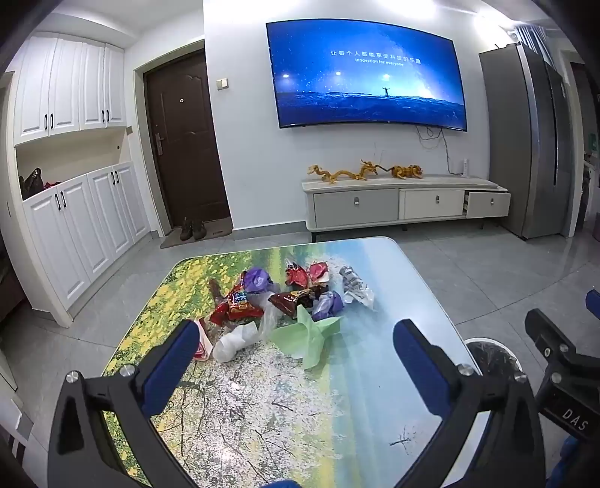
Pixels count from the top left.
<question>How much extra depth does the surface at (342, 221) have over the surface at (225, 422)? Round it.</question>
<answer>1.3 metres</answer>
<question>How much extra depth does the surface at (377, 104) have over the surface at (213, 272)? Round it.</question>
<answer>0.8 metres</answer>
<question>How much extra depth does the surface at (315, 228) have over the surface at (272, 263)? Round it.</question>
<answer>1.0 metres</answer>
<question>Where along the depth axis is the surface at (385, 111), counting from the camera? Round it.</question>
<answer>1.3 metres</answer>
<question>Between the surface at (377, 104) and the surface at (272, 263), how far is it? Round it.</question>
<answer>1.5 metres</answer>
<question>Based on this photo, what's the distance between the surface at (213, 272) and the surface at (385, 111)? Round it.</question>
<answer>1.6 metres</answer>
